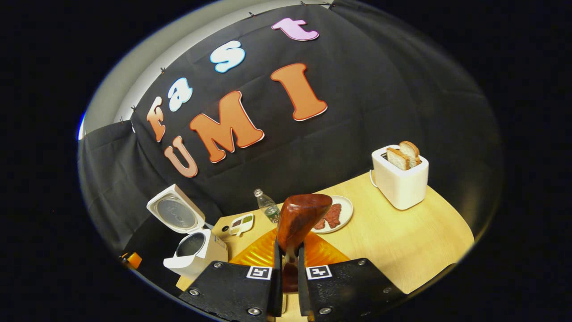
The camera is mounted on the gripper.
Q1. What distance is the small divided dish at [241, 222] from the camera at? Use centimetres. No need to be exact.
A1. 68 cm

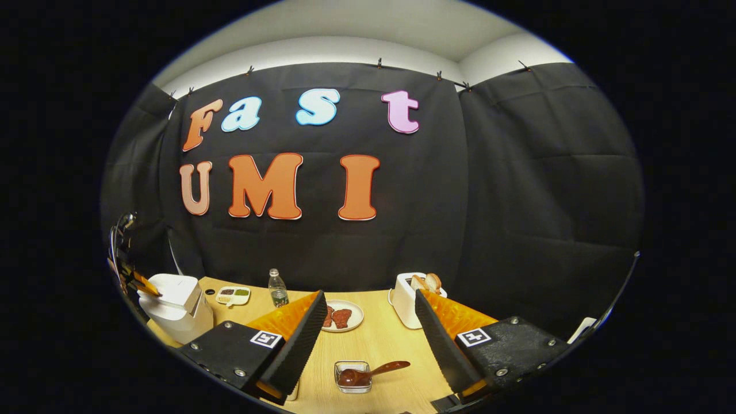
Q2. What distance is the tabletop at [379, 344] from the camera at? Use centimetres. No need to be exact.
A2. 39 cm

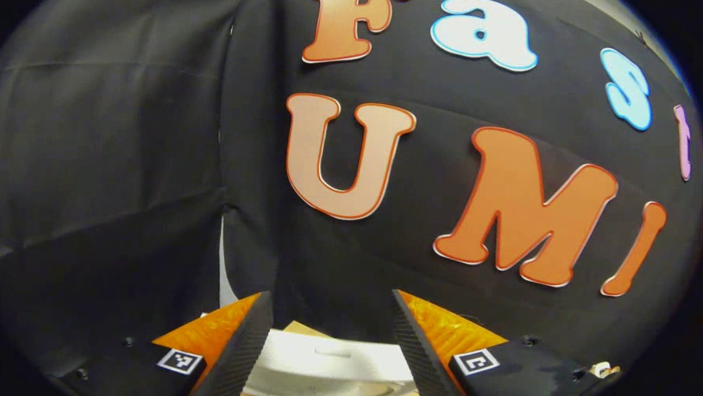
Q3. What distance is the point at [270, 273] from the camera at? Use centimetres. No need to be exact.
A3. 87 cm

